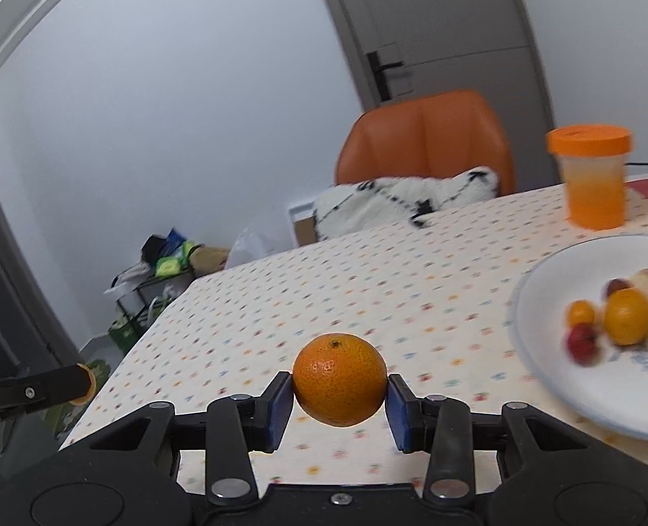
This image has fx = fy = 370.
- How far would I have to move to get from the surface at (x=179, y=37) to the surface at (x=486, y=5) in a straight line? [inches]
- Approx. 56.8 inches
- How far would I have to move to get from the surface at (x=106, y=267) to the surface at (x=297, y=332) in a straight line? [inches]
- Approx. 87.9 inches
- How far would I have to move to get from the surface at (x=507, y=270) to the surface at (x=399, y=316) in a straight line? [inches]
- Approx. 4.5 inches
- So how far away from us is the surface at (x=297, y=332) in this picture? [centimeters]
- Approx. 36.0 centimeters
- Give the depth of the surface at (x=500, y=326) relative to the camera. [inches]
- Approx. 10.3 inches
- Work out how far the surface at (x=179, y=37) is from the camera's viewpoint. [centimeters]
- Approx. 150.4 centimeters
